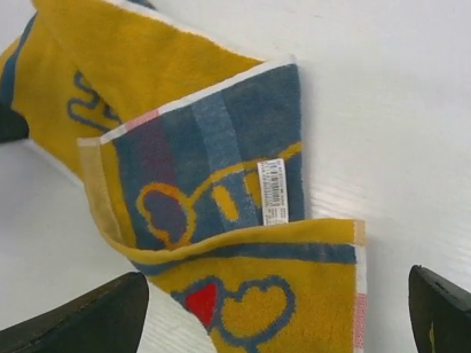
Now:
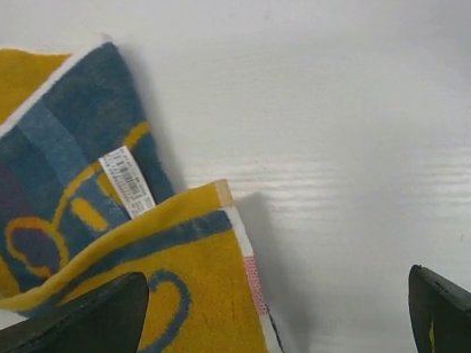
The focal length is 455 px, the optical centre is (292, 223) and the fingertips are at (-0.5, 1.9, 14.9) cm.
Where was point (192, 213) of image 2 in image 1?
[323, 238]
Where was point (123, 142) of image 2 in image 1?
[279, 154]
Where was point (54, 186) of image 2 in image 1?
[202, 167]
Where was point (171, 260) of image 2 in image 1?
[288, 270]
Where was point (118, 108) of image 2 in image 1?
[284, 123]
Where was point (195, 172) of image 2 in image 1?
[326, 199]
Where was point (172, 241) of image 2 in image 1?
[295, 254]
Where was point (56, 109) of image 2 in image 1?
[230, 105]
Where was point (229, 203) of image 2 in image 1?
[361, 243]
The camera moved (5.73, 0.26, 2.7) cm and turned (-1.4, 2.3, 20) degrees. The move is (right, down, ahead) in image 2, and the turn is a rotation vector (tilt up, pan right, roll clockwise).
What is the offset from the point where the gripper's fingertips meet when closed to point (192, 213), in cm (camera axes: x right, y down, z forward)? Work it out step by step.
In image 1: (323, 238)
Lens distortion: small
With the camera's turn undone = (323, 238) rotated by (1.4, -2.3, -20) degrees = (306, 219)
Disparity in x = 306 - 192 = 114 px
Pixels from centre = 306 - 292 = 14 px
Depth = (focal length * move right - pixels from centre * move ahead) / disparity = (455 * 5.73 - 14 * 2.7) / 114 = (2607.15 - 37.8) / 114 = 2569.35 / 114 = 22.5 cm
Right of the camera = (x - centre x) * depth / focal length = (192 - 292) * 22.5 / 455 = -4.9 cm
Down from the camera = (y - centre y) * depth / focal length = (213 - 223) * 22.5 / 455 = -0.5 cm
From the fingertips = (right, down, depth) - fingertips = (-4.9, -0.5, 22.5) - (-0.5, 1.9, 14.9) = (-4.4, -2.4, 7.6) cm
Would the fingertips close on that exact spot? no
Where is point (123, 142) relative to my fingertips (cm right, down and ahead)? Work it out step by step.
In image 1: (279, 154)
Lens distortion: small
With the camera's turn undone = (279, 154) rotated by (1.4, -2.3, -20) degrees = (236, 154)
Disparity in x = 236 - 123 = 113 px
Pixels from centre = 236 - 292 = -56 px
Depth = (focal length * move right - pixels from centre * move ahead) / disparity = (455 * 5.73 - (-56) * 2.7) / 113 = (2607.15 - (-151.2)) / 113 = 2758.35 / 113 = 24.4 cm
Right of the camera = (x - centre x) * depth / focal length = (123 - 292) * 24.4 / 455 = -9.1 cm
Down from the camera = (y - centre y) * depth / focal length = (142 - 223) * 24.4 / 455 = -4.3 cm
From the fingertips = (right, down, depth) - fingertips = (-9.1, -4.3, 24.4) - (-0.5, 1.9, 14.9) = (-8.6, -6.2, 9.5) cm
Would the fingertips close on that exact spot? no
